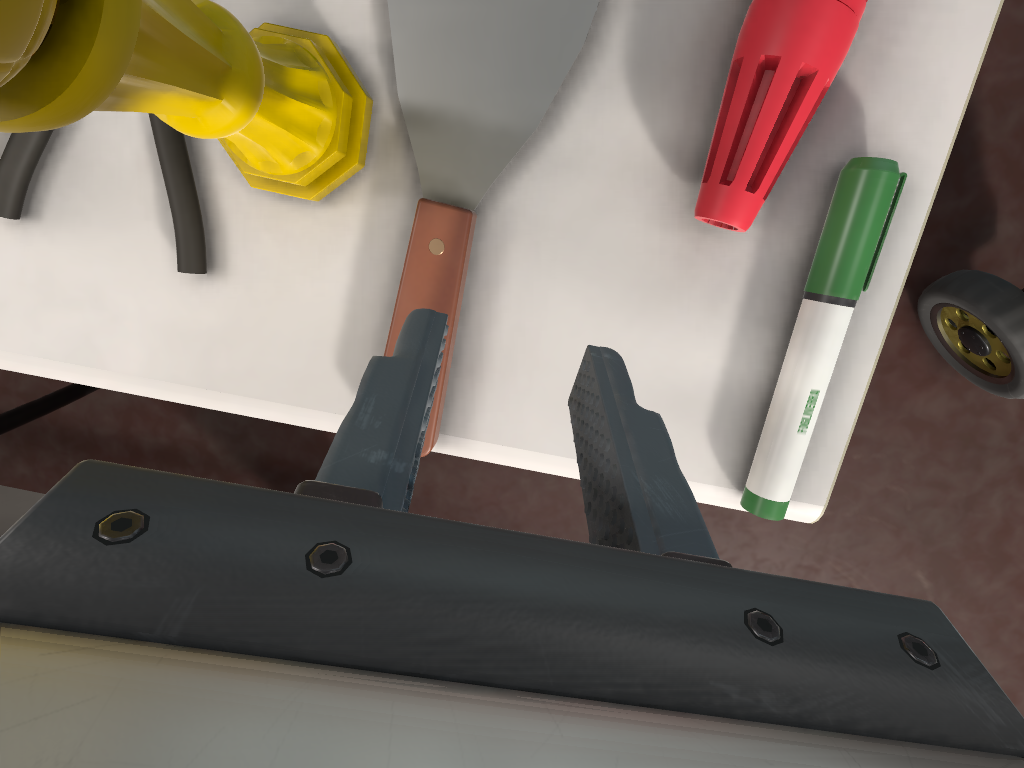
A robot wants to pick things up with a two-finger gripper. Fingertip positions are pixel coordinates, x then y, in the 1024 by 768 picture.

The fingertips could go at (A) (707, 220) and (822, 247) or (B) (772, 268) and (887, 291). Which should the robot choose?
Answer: B

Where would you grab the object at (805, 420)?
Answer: [[754, 339], [854, 357]]

